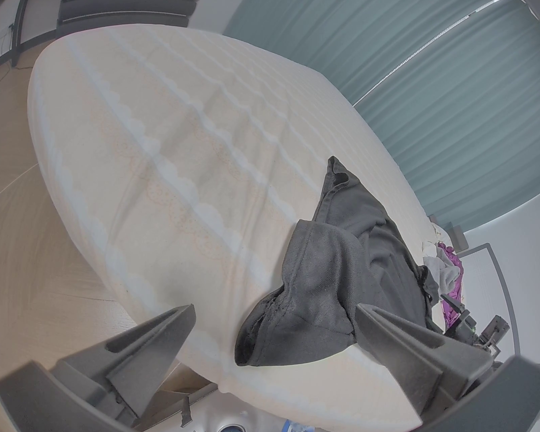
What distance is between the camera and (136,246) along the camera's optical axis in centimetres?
10.2

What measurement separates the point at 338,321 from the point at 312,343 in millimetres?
35

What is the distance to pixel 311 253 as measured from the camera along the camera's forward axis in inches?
6.48

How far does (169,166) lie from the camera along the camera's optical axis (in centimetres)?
13.6

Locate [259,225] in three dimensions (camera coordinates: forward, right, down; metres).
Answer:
(0.164, -0.010, 0.009)

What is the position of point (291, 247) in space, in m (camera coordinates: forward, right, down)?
(0.163, 0.020, 0.030)

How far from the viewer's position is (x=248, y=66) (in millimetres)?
332

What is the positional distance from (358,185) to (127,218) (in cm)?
34.9

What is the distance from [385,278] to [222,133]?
31.9 centimetres

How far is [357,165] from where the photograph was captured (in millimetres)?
414

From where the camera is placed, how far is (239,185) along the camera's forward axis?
0.170 m

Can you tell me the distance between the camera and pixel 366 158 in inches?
19.89

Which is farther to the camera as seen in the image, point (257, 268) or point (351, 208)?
point (351, 208)

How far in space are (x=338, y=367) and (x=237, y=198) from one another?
0.673ft

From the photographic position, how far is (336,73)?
3.945 ft

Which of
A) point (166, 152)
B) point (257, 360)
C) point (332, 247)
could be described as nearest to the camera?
point (257, 360)

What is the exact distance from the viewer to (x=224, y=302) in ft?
0.386

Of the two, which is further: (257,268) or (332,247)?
(332,247)

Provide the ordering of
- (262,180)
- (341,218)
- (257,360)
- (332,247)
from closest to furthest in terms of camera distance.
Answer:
(257,360), (332,247), (262,180), (341,218)

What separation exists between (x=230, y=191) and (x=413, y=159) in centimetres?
176.5

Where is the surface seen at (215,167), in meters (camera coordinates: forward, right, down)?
(0.162, -0.052, -0.047)

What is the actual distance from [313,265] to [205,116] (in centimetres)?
20.2
